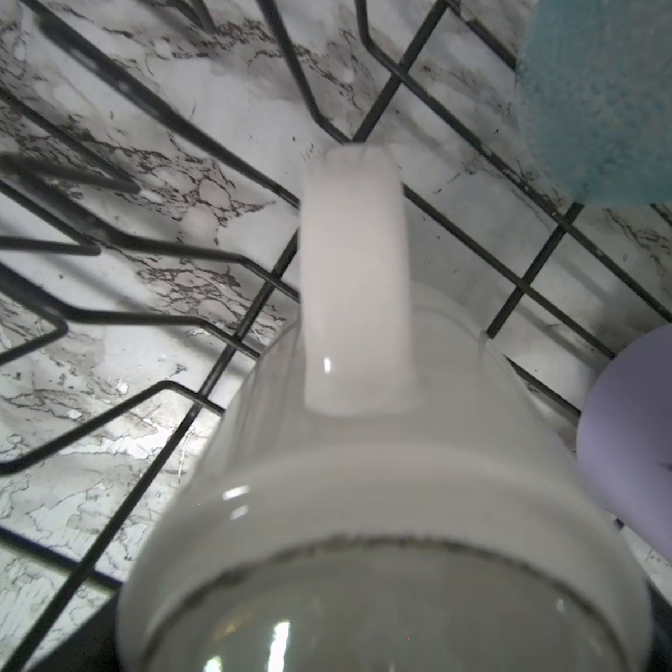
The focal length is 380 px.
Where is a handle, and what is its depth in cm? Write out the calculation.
Position in the image: (354, 239)
Edges: (301, 283), (409, 278)
Size in the image = sqrt((409 - 301)^2 + (283 - 278)^2) = 108 px
Actual size: about 1.8 cm
Depth = focal length * actual size / size in the image = 380 * 1.8 / 108 = 6.3 cm
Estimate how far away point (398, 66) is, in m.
0.141
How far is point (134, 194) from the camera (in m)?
0.142
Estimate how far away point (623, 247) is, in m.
0.169
